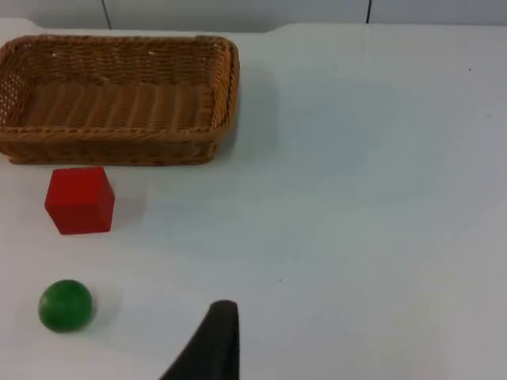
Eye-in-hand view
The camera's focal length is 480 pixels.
Input: Which is farther away in this picture, the basket located at (x=112, y=151) or the green ball located at (x=66, y=304)?
Output: The basket.
Input: Would the red cube located at (x=80, y=200) go between two walls 10 centimetres apart?
Output: Yes.
Input: Taking depth into account, what's the distance between the red cube located at (x=80, y=200) and the basket located at (x=112, y=151) (centimetres)?
Output: 8.7 centimetres.
